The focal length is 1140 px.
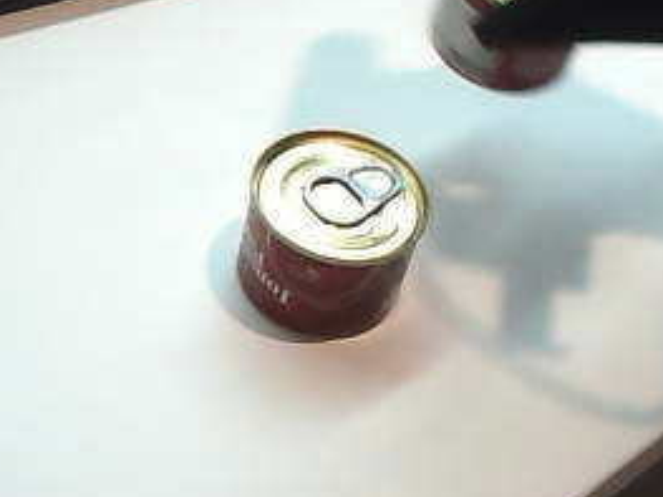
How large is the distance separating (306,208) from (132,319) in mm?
61

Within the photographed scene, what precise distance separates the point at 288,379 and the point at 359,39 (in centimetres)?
17.0

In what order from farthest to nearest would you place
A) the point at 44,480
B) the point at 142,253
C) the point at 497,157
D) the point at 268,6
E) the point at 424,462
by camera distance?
the point at 268,6
the point at 497,157
the point at 142,253
the point at 424,462
the point at 44,480

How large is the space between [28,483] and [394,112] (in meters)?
0.195

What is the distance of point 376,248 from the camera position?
33.0 cm

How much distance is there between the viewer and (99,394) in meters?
0.324

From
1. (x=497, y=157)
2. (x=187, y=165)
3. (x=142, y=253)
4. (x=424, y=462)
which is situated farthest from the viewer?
(x=497, y=157)

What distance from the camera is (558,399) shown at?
35.2 centimetres

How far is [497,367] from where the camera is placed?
356 mm

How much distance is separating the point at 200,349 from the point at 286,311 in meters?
0.027

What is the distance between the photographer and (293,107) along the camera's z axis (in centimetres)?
41.9

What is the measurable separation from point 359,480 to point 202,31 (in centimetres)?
19.6

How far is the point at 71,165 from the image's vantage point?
37.9 cm

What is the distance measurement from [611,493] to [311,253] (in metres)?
0.113

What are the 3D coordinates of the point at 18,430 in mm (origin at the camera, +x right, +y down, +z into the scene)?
(-82, 47, 312)

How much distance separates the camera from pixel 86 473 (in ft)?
1.010

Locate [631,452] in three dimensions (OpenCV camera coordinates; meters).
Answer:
(0.090, 0.061, 0.344)

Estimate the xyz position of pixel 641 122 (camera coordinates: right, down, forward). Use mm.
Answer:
(125, -51, 455)

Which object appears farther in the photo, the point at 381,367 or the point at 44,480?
the point at 381,367

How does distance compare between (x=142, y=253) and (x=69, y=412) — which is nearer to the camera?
(x=69, y=412)

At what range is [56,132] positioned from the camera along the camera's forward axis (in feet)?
1.270

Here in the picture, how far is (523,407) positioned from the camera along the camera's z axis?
34.8 cm

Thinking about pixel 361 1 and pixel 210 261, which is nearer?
pixel 210 261
